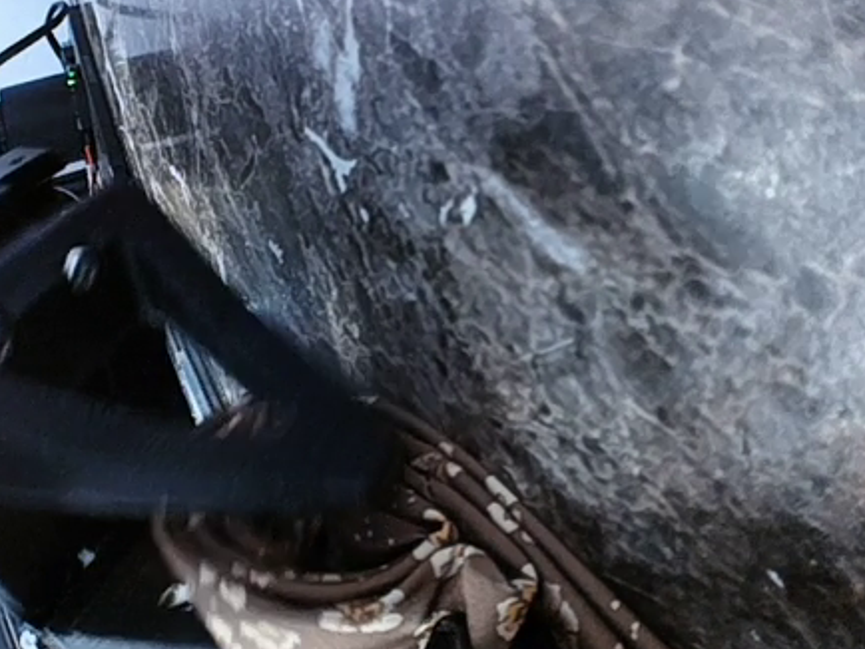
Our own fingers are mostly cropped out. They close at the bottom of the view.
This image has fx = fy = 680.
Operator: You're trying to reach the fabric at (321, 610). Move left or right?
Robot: left
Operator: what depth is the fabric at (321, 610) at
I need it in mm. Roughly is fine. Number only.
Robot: 91
